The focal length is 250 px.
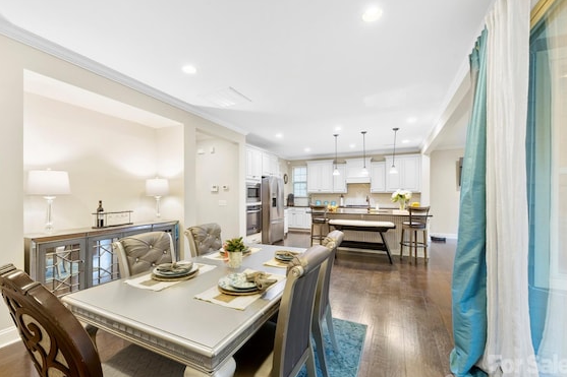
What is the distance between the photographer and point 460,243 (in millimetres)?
1885

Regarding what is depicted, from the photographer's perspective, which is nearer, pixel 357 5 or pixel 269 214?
pixel 357 5

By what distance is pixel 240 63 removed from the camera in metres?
2.61

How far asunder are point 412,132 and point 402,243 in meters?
2.36

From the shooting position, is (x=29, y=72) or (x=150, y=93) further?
(x=150, y=93)

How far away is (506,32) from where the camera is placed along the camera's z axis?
62.4 inches

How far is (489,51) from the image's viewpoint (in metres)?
1.75

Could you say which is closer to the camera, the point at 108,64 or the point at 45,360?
the point at 45,360

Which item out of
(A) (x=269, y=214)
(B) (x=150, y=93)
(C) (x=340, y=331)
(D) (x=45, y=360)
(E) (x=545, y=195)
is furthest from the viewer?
(A) (x=269, y=214)

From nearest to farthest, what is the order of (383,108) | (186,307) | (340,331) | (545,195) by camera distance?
(186,307) < (545,195) < (340,331) < (383,108)

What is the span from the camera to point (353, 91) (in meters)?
3.37

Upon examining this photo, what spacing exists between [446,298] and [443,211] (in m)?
4.89

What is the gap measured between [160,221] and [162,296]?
8.47ft

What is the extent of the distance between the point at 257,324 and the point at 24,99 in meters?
3.46

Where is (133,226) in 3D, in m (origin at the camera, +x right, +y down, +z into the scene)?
(-1.90, 0.48, 2.99)

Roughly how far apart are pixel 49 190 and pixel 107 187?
97 centimetres

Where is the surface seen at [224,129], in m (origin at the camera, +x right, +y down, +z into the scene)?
(-1.14, -1.11, 4.68)

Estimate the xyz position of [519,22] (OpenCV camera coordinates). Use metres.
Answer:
(1.32, -0.93, 1.53)

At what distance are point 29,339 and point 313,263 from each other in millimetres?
1056

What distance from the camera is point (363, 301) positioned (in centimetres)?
297

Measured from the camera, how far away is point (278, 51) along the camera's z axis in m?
2.41

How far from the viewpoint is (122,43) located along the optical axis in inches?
87.1

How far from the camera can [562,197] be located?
1.36 m
